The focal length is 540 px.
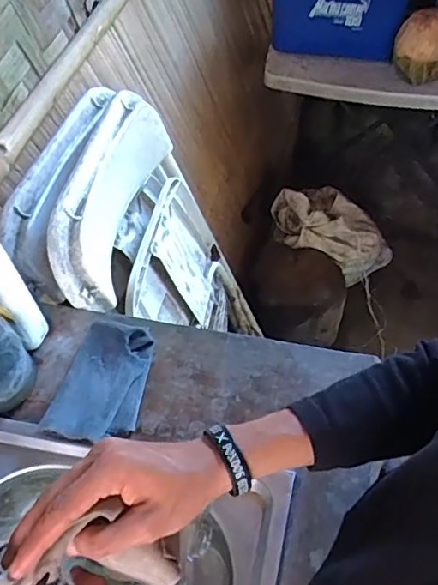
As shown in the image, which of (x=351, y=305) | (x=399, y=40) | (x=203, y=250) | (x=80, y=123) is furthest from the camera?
(x=351, y=305)

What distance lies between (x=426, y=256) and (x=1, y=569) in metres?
1.793

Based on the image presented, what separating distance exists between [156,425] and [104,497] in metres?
0.281

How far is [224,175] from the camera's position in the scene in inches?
60.80

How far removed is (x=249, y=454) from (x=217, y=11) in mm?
1535

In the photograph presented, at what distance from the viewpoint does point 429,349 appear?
438 millimetres

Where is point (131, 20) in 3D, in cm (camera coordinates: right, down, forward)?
(-18.4, -57.9, 117.2)

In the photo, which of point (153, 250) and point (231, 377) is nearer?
point (231, 377)

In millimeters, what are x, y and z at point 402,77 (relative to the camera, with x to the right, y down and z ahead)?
(484, -565, 1393)

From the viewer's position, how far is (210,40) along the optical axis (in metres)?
1.534

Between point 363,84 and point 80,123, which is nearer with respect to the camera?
point 80,123

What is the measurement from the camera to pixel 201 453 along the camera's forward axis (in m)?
0.402

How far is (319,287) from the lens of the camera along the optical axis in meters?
1.513

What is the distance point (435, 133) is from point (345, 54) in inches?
22.10

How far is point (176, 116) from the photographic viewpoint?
4.397 feet

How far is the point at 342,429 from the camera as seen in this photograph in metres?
0.414

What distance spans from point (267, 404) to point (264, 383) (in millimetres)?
29

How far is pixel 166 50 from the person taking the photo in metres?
1.315

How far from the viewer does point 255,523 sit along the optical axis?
0.559 metres

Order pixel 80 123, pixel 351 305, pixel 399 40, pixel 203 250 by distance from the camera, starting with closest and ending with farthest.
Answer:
pixel 80 123
pixel 203 250
pixel 399 40
pixel 351 305

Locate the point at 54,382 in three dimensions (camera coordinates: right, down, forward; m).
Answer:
(-0.204, 0.112, 0.686)

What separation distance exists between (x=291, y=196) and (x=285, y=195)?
0.027 meters

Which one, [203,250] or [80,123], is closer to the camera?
[80,123]
